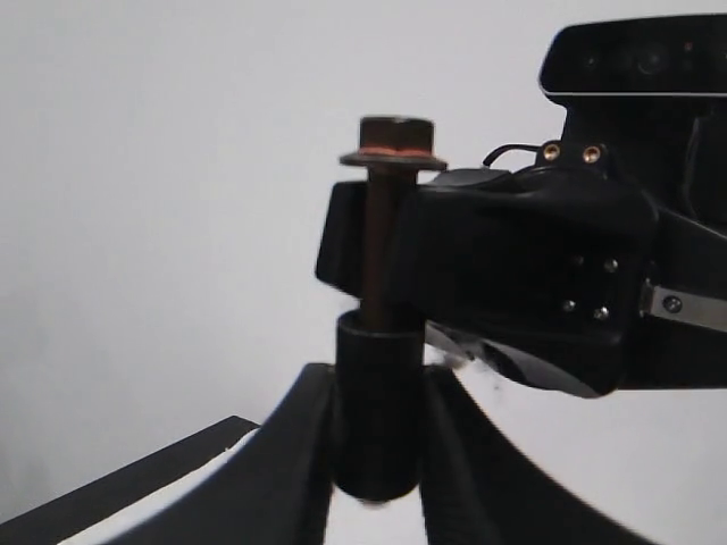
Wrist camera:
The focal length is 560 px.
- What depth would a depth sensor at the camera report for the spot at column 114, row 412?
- 952 millimeters
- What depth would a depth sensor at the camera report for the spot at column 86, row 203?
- 912 millimeters
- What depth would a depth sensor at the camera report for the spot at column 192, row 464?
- 738 millimeters
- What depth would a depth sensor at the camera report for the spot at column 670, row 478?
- 612 millimeters
